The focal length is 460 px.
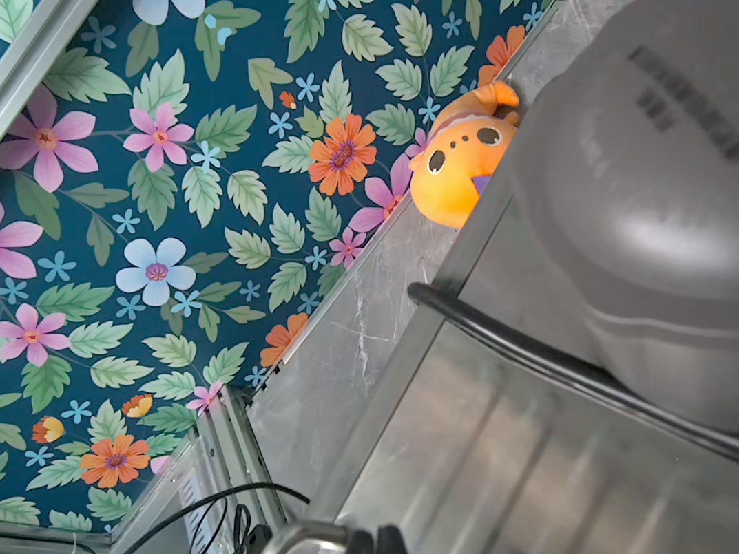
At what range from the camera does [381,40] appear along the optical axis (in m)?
0.563

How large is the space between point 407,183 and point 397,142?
0.056 meters

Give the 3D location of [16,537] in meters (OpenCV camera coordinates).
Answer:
(-0.473, 0.326, 0.606)

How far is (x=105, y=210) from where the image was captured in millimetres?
498

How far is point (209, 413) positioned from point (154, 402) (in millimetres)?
74

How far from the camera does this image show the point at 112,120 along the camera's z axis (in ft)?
1.532

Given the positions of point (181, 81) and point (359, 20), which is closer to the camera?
point (181, 81)

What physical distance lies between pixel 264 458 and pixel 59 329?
27.6cm

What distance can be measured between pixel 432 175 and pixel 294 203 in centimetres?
20.7

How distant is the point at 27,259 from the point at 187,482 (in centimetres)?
32.0

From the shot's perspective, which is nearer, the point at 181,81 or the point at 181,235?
the point at 181,81

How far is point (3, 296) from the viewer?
1.600ft

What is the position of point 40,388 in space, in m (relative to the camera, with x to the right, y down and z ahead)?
(-0.396, 0.126, 0.549)

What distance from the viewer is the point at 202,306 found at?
59.7cm

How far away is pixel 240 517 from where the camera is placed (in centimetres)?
49.8

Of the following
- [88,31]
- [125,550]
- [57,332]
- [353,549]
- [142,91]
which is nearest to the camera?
[353,549]

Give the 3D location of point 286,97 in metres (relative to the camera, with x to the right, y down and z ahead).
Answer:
(-0.094, -0.192, 0.537)

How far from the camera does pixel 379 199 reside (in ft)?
2.116

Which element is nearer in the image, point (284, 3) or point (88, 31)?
point (88, 31)

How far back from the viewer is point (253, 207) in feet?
1.876

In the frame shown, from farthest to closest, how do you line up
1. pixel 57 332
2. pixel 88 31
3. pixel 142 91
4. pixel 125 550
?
pixel 125 550, pixel 57 332, pixel 142 91, pixel 88 31

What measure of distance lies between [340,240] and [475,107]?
0.238 meters

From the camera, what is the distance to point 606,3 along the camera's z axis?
0.516m
